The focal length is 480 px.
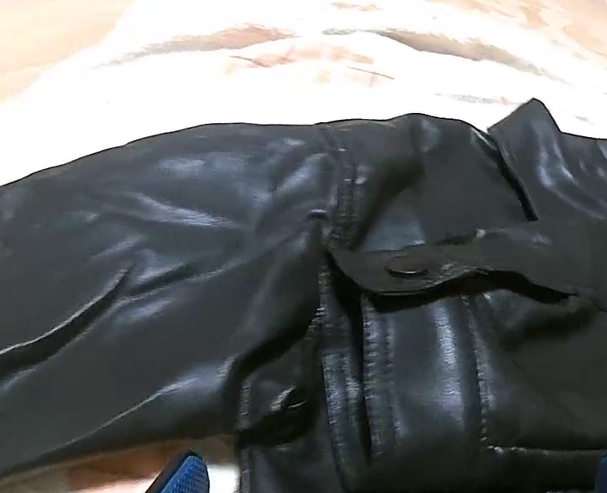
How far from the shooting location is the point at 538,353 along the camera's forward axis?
0.540 ft

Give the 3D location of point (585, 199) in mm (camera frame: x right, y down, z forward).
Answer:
(179, -37, 269)

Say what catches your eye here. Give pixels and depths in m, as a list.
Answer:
- black leather jacket (478, 329): 0.164 m

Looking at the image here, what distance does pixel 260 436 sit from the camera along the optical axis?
14.9cm

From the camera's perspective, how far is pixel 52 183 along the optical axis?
8.57 inches

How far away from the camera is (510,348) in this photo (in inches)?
6.45

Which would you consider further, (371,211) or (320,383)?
(371,211)

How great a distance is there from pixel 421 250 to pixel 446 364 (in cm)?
5.0

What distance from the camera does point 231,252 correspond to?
7.39 inches

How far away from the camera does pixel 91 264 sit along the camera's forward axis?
181 mm

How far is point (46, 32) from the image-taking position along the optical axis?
420 millimetres

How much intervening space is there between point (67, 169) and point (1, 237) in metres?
0.05

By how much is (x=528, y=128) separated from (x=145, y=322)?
0.921ft

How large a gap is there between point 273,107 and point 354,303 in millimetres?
200

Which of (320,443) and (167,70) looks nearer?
(320,443)

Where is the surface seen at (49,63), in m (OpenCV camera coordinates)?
(-0.229, -0.167, 0.357)

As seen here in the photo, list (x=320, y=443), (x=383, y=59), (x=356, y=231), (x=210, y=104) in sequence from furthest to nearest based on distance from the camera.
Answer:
1. (x=383, y=59)
2. (x=210, y=104)
3. (x=356, y=231)
4. (x=320, y=443)

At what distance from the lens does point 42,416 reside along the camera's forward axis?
0.445ft
